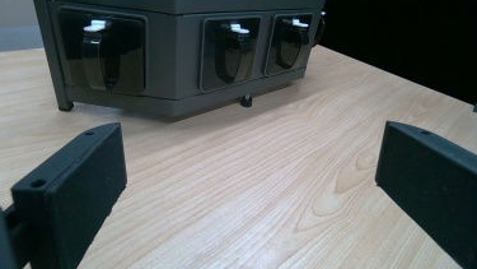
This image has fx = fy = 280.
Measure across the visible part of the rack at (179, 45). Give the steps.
Real size: about 36.9 cm
Edges: (41, 33), (312, 47)
Apparent size = sqrt((312 - 41)^2 + (47 - 33)^2) = 271 px
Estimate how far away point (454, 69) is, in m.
0.719
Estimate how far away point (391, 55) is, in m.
0.841
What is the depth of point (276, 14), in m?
0.348
